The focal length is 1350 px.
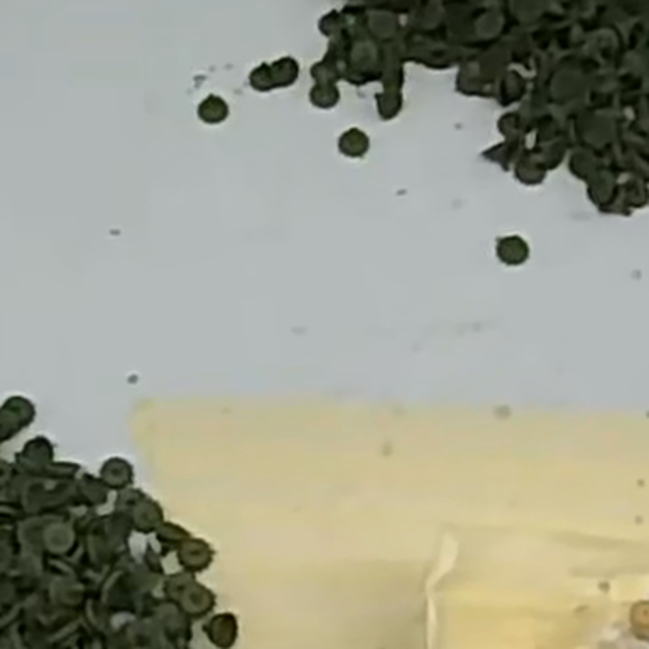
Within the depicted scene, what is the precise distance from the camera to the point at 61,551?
0.268 m

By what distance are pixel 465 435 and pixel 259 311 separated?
5.4cm

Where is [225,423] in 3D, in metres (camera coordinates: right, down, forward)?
(-0.021, 0.021, 0.290)

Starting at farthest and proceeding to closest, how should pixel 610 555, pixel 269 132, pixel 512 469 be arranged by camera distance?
pixel 269 132 > pixel 512 469 > pixel 610 555

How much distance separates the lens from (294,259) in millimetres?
307

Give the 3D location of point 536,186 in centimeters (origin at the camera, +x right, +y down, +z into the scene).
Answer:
(4.9, -3.1, 31.2)

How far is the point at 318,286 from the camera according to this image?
11.97 inches

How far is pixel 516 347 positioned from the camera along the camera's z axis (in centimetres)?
29.6

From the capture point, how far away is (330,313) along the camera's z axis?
0.301 metres

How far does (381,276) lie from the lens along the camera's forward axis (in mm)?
305

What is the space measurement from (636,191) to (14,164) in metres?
0.143

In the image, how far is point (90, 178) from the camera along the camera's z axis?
31.5cm

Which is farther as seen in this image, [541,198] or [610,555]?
[541,198]

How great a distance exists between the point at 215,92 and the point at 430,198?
0.188ft

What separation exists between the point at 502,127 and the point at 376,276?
0.155ft

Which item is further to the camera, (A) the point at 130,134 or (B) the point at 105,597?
(A) the point at 130,134

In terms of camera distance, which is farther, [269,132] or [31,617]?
[269,132]

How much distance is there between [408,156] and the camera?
316mm

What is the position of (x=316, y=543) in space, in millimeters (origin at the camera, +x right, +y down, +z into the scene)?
(-2, 45, 278)

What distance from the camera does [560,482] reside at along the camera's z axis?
0.283 metres

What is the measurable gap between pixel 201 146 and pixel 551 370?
0.319 ft

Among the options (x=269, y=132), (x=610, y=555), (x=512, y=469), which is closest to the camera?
(x=610, y=555)

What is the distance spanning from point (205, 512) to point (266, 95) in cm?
10.3
